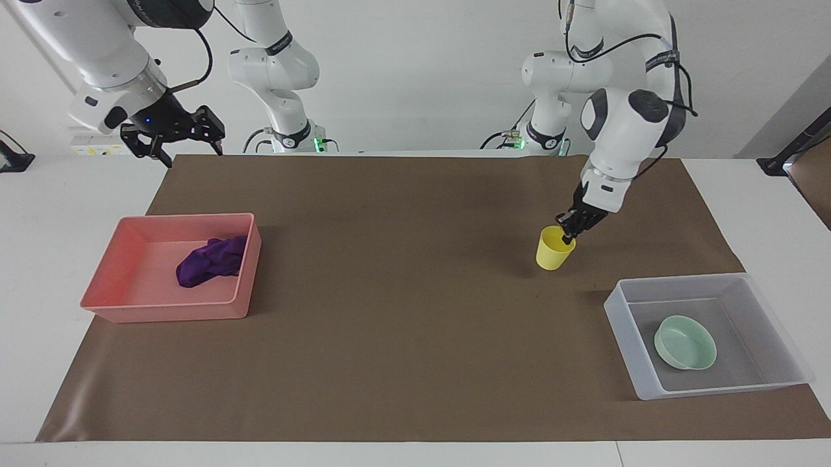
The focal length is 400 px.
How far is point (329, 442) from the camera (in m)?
0.776
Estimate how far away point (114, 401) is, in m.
0.813
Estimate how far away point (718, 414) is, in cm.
82.4
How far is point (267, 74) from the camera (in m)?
1.079
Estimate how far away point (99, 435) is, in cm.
77.4
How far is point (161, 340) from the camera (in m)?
0.890
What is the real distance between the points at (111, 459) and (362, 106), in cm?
150.2
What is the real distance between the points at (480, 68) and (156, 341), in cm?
149.3
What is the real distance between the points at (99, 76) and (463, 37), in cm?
133.2
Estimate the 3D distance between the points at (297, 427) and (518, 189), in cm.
83.7
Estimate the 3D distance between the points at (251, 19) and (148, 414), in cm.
91.0
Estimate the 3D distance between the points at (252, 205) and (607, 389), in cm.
99.4
